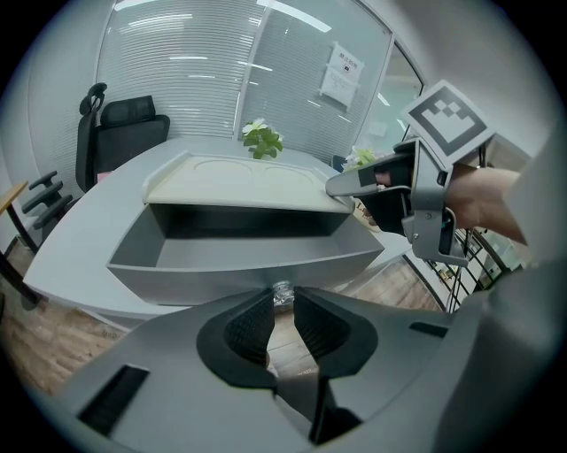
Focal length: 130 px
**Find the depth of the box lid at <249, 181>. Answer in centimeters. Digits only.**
15.8

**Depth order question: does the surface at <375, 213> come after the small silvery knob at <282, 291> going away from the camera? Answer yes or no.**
yes

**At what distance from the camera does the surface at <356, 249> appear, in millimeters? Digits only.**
155

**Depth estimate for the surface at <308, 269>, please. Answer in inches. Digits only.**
4.2

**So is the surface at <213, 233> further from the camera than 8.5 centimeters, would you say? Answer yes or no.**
yes

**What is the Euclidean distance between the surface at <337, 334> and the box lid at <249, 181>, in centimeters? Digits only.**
16.6

